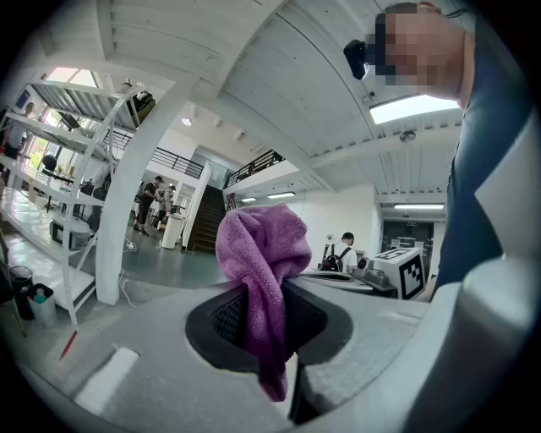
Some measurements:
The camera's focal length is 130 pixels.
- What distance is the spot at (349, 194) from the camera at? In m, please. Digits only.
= 2.87
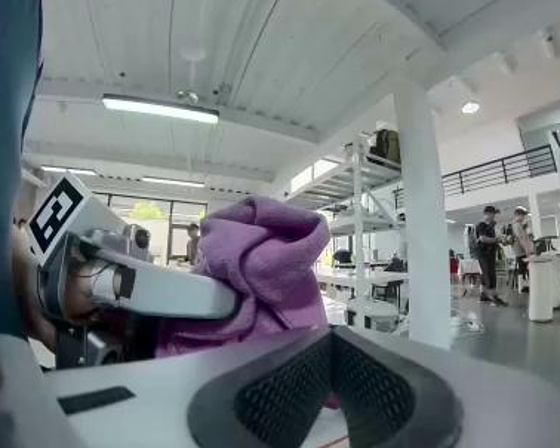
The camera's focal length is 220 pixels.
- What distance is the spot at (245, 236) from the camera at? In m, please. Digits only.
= 0.15
